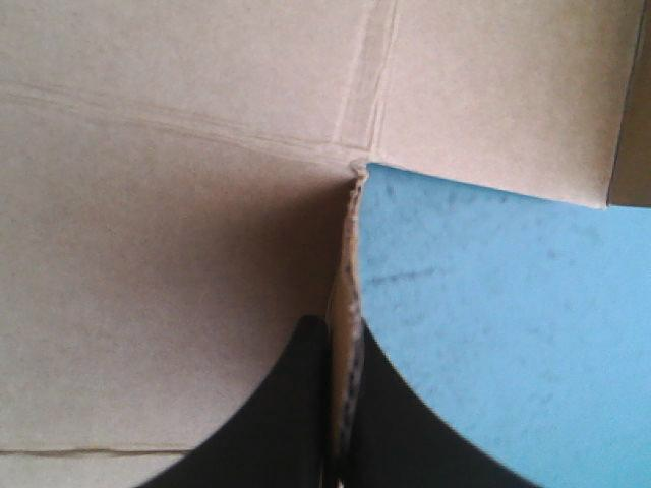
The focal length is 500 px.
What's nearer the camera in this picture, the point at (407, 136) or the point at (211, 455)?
the point at (211, 455)

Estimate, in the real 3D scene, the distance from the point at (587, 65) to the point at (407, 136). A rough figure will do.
about 8 centimeters

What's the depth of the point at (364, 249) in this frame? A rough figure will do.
about 18 centimeters

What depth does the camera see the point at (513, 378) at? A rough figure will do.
about 21 centimeters

